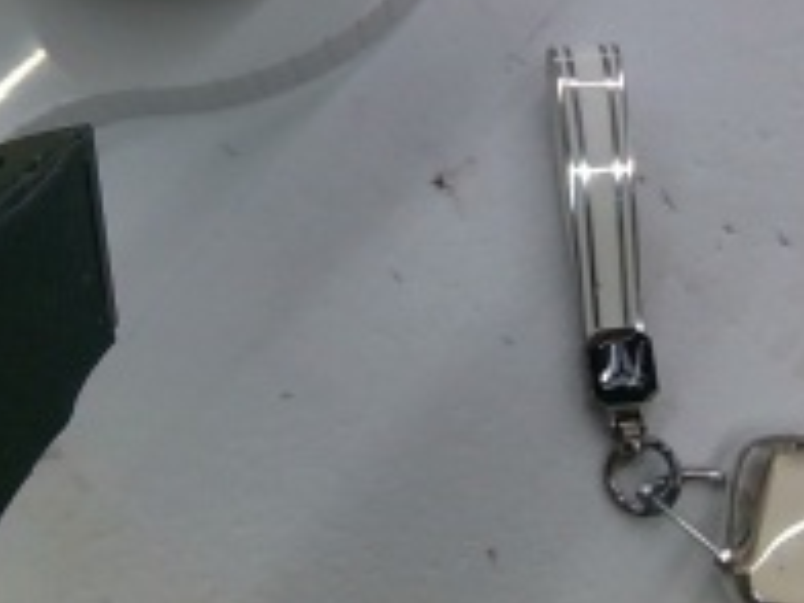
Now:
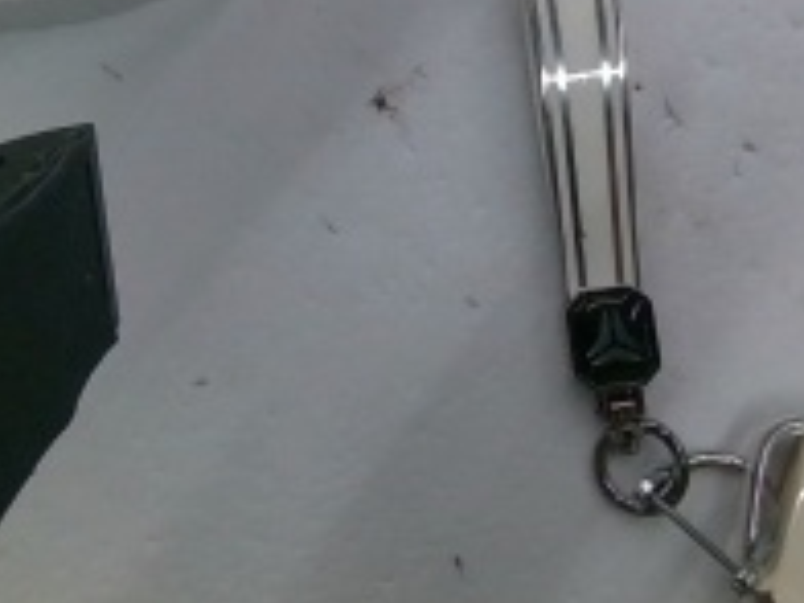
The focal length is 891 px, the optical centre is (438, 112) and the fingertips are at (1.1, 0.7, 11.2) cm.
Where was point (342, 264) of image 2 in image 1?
[405, 306]
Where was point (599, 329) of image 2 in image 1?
[609, 360]
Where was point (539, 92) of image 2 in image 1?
[566, 179]
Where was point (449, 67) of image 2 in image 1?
[494, 158]
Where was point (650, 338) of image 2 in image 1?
[650, 370]
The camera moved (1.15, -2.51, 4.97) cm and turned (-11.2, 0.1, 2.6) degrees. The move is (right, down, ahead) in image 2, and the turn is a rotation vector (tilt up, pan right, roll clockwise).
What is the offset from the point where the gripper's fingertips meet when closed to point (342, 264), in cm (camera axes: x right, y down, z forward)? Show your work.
Match in image 1: (405, 306)
Lens distortion: small
Corrected for the turn = (405, 306) rotated by (11.2, -0.1, -2.6) degrees = (409, 130)
Parallax in y = 130 - 264 = -134 px
Pixels from centre = 130 - 112 = 18 px
Depth = (focal length · move down - pixels from centre · move ahead) / parallax = (891 · (-2.51) - 18 · 4.97) / (-134) = (-2236.41 - 89.46) / (-134) = -2325.87 / (-134) = 17.4 cm
Right of the camera = (x - centre x) · depth / focal length = (342 - 438) · 17.4 / 891 = -1.9 cm
Down from the camera = (y - centre y) · depth / focal length = (264 - 112) · 17.4 / 891 = 3.0 cm
From the fingertips = (right, down, depth) - fingertips = (-1.9, 3.0, 17.4) - (1.1, 0.7, 11.2) = (-3.0, 2.3, 6.2) cm
If I closed now, would that point be between the fingertips? no
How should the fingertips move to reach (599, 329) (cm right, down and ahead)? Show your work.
Match in image 1: (609, 360)
Lens distortion: small
Corrected for the turn = (609, 360) rotated by (11.2, -0.1, -2.6) degrees = (609, 172)
Parallax in y = 172 - 329 = -157 px
Pixels from centre = 172 - 112 = 60 px
Depth = (focal length · move down - pixels from centre · move ahead) / parallax = (891 · (-2.51) - 60 · 4.97) / (-157) = (-2236.41 - 298.2) / (-157) = -2534.61 / (-157) = 16.1 cm
Right of the camera = (x - centre x) · depth / focal length = (599 - 438) · 16.1 / 891 = 2.9 cm
Down from the camera = (y - centre y) · depth / focal length = (329 - 112) · 16.1 / 891 = 3.9 cm
From the fingertips = (right, down, depth) - fingertips = (2.9, 3.9, 16.1) - (1.1, 0.7, 11.2) = (1.8, 3.2, 4.9) cm
If I closed now, would that point be between the fingertips? no
